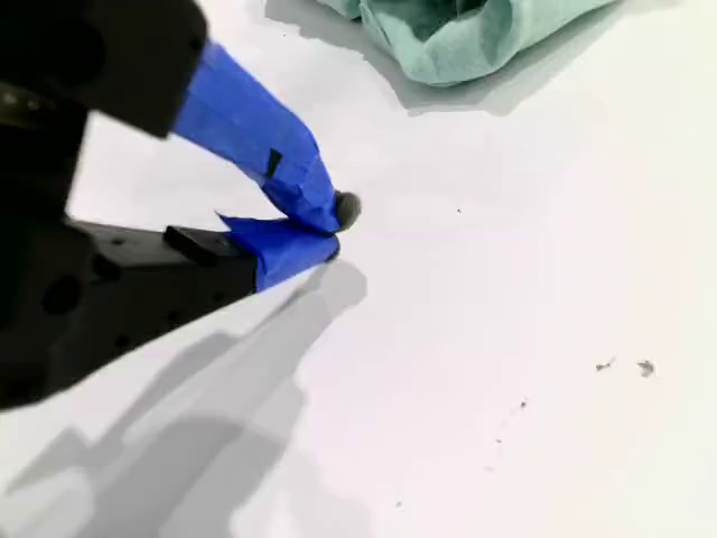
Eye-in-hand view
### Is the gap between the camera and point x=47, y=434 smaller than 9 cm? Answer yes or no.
no

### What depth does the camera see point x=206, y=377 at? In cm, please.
14.4 cm

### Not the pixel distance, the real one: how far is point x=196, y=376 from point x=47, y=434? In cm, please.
4.6 cm

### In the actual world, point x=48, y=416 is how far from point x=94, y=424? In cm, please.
1.8 cm

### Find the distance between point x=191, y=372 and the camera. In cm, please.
14.7 cm

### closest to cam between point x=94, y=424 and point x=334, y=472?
point x=334, y=472

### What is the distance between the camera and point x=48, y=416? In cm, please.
14.9 cm

